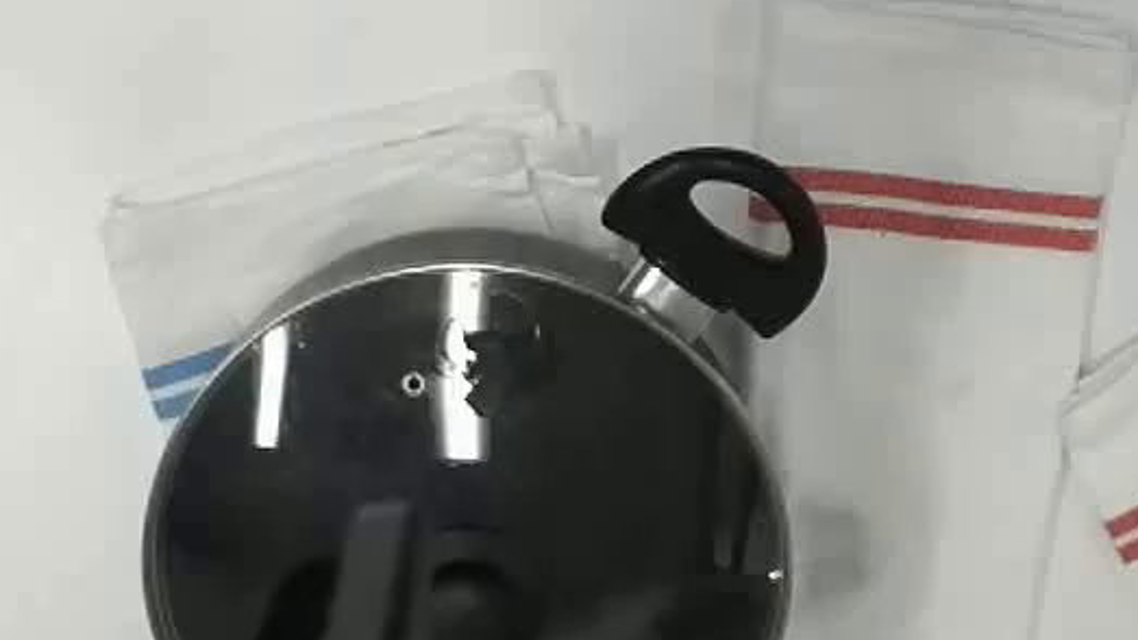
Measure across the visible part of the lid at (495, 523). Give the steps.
Physical size ≈ 24.5 cm
Edges: (177, 433), (784, 606)
Size in pixels = sqrt((784 - 177)^2 + (606 - 433)^2) = 631 px
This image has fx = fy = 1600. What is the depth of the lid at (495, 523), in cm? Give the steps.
Depth = focal length * physical size / size in pixels = 1600 * 24.5 / 631 = 62.1 cm
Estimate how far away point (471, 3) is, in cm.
66.3
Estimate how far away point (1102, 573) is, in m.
0.743
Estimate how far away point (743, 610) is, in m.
0.628
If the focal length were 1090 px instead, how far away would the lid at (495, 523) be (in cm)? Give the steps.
Depth = focal length * physical size / size in pixels = 1090 * 24.5 / 631 = 42.3 cm
